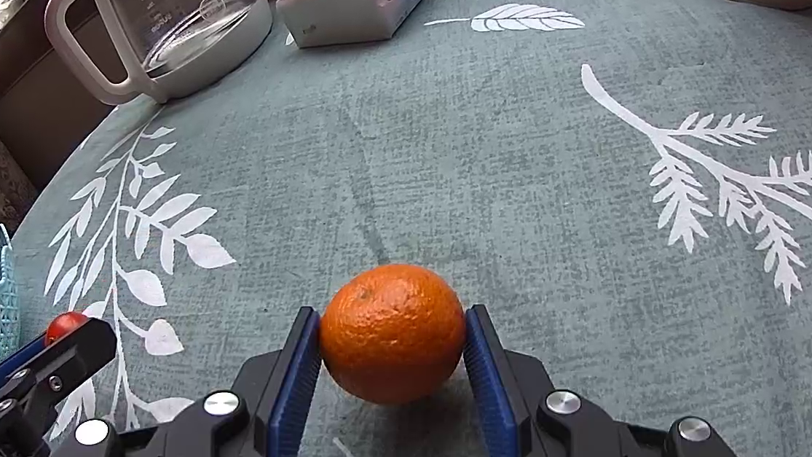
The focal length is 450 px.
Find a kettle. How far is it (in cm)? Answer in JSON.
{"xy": [179, 0], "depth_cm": 34.4}
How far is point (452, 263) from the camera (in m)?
0.158
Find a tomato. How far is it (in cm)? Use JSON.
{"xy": [66, 322], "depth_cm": 14.2}
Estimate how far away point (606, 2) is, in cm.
23.6
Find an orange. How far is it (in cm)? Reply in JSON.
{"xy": [394, 326], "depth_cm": 10.5}
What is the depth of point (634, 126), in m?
0.164
